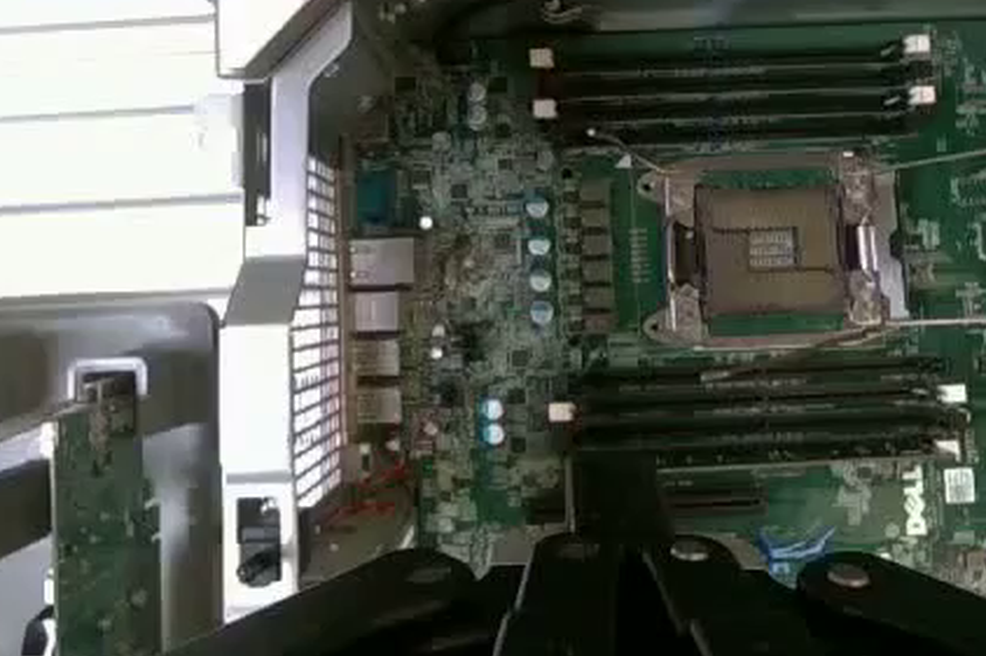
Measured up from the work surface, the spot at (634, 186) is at 1.7 centimeters.
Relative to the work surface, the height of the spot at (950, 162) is 1.6 centimeters.
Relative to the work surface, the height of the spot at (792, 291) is 1.7 centimeters.
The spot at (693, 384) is 1.8 centimeters above the work surface.
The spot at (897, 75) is 2.3 centimeters above the work surface.
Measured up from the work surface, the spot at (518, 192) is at 1.8 centimeters.
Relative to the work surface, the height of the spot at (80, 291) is 0.0 centimeters.
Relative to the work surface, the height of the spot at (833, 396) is 1.9 centimeters.
